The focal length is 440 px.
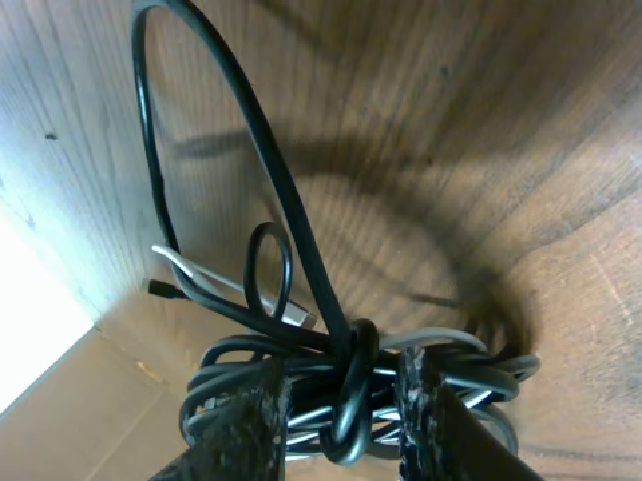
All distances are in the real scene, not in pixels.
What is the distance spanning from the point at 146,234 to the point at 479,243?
9.53 inches

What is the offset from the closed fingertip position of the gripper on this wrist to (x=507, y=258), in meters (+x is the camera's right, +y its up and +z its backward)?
(0.050, 0.029, -0.025)

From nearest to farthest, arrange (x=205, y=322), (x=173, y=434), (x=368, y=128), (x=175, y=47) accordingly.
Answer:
(x=368, y=128) → (x=175, y=47) → (x=205, y=322) → (x=173, y=434)

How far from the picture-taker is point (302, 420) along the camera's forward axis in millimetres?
103

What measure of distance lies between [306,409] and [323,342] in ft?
0.058

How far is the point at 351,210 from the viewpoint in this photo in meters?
0.146

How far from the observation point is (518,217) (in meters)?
0.108

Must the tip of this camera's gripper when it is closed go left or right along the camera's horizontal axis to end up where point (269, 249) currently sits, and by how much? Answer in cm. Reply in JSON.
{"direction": "left", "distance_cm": 2.6}

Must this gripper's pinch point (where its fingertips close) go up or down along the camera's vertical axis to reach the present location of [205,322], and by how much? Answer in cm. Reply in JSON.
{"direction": "down", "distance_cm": 3.7}

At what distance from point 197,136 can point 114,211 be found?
0.167m

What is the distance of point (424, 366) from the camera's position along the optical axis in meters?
0.085

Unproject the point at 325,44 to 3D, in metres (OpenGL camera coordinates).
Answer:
(0.001, 0.048, -0.106)

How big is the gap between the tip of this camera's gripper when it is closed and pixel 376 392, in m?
0.014

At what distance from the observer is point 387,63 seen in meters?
0.100

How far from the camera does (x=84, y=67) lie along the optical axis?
0.184m

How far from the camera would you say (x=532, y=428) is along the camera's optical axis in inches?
7.05

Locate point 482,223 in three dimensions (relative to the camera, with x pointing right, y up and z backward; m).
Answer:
(0.044, 0.005, -0.117)

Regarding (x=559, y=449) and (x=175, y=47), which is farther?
(x=559, y=449)

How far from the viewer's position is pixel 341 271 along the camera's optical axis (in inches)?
7.05

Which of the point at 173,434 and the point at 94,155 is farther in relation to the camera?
the point at 173,434

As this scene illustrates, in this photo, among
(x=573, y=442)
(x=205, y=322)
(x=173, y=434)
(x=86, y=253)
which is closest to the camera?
(x=573, y=442)

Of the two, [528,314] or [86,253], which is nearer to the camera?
[528,314]

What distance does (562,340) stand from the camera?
0.429 ft

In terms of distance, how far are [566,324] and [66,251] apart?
0.575 metres

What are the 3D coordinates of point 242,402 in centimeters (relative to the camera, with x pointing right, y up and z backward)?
(-1.3, -2.7, -7.2)

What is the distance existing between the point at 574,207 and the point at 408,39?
0.175 ft

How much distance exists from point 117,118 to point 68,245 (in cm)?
36.7
